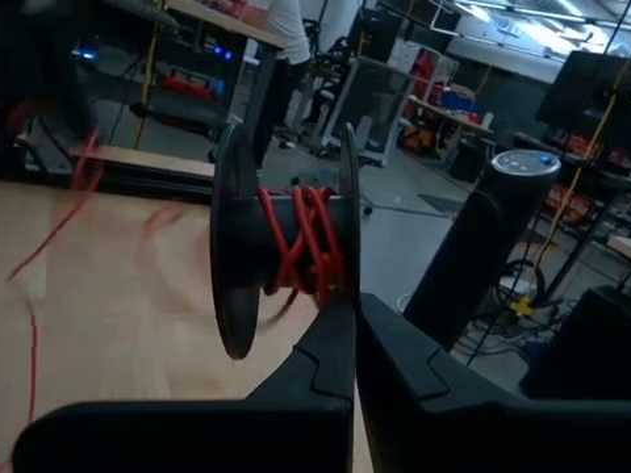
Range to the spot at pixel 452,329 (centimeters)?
99.2 cm

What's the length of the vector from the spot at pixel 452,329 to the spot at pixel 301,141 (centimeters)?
321.0 cm

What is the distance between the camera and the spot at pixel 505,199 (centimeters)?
83.3 cm

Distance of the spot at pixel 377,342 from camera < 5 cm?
nope

